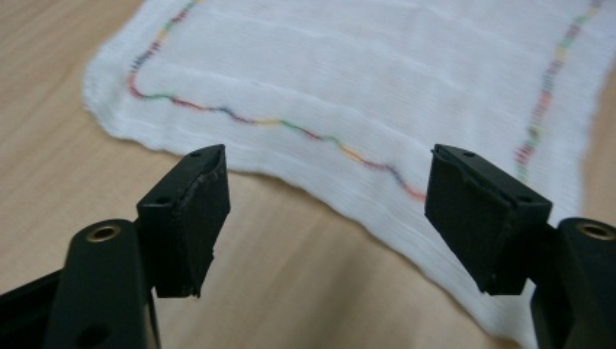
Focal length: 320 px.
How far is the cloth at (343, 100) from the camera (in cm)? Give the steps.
Actual span ≈ 27.4 cm
Endpoints: (123, 28), (581, 178)
Span in the image = √((581 - 123)² + (178 - 28)²) = 482 px
Distance from the camera = focal length · actual span / span in the image = 320 · 27.4 / 482 = 18.2 cm
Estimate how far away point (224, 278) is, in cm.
13.4
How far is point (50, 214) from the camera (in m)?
0.146
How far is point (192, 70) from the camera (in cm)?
18.5
